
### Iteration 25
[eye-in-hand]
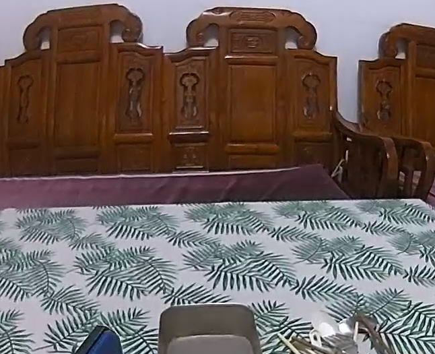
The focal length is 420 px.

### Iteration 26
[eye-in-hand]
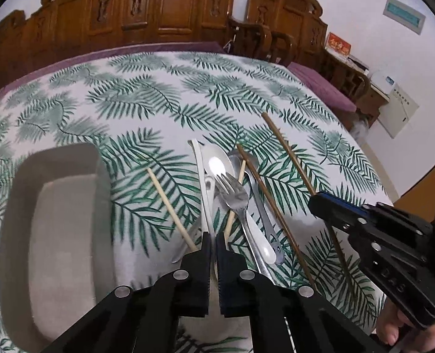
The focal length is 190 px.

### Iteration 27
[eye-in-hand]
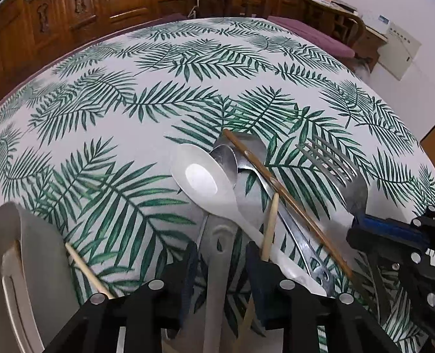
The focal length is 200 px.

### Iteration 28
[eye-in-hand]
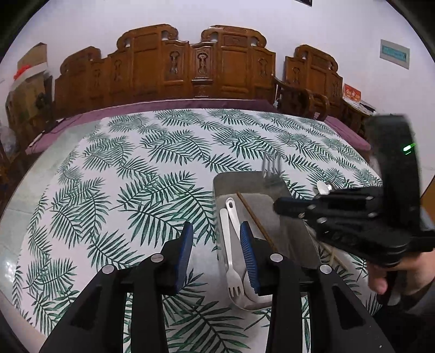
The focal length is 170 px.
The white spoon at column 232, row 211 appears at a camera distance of 0.26 metres.
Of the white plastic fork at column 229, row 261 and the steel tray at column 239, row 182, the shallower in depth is the white plastic fork.
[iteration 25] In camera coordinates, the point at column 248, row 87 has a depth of 1.63 metres.
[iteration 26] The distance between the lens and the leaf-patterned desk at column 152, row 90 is 0.33 metres.
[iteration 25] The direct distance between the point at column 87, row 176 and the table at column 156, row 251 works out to 0.93 metres.
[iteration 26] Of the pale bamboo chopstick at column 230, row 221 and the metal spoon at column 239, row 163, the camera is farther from the metal spoon.
